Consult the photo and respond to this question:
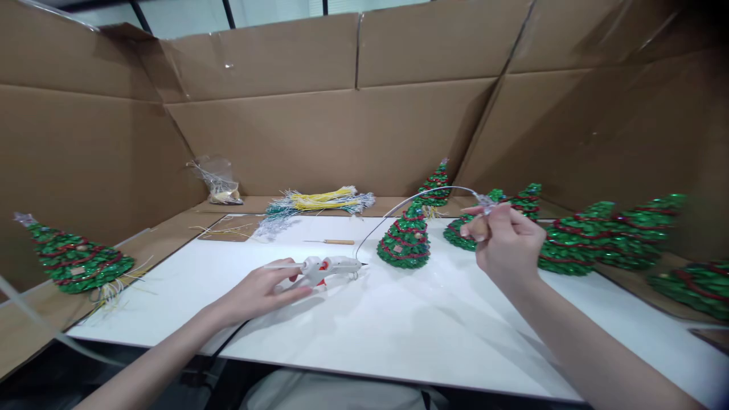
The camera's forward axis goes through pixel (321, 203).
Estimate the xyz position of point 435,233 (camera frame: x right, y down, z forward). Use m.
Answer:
(0.285, 0.100, 0.444)

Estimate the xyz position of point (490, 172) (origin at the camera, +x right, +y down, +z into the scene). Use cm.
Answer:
(54.3, -13.4, 57.2)

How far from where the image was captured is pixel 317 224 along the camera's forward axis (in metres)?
0.518

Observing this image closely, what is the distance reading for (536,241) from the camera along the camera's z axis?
7.85 inches

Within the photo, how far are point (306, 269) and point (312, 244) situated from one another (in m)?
0.177

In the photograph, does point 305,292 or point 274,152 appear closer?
point 305,292

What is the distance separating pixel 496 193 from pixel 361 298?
14.08 inches

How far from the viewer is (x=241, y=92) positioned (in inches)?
24.30

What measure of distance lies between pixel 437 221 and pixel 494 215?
30.7cm

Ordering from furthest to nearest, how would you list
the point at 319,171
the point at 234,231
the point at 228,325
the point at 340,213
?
the point at 319,171
the point at 340,213
the point at 234,231
the point at 228,325

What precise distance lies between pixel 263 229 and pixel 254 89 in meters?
0.663

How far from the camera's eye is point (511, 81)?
0.426 meters

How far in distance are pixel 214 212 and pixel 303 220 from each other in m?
0.340

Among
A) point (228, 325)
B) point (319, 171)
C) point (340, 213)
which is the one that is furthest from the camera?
point (319, 171)

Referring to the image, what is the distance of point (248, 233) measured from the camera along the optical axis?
489 millimetres

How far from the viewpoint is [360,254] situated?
1.285 ft

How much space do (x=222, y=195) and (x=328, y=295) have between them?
1.908 feet

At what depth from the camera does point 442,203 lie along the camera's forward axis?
1.900ft

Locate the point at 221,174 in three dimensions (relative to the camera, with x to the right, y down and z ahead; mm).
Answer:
(-393, -151, 706)

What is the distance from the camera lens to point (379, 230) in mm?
460

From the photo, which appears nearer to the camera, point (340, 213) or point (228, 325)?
point (228, 325)

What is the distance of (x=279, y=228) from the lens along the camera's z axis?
0.509 meters

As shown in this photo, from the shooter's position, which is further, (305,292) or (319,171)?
(319,171)
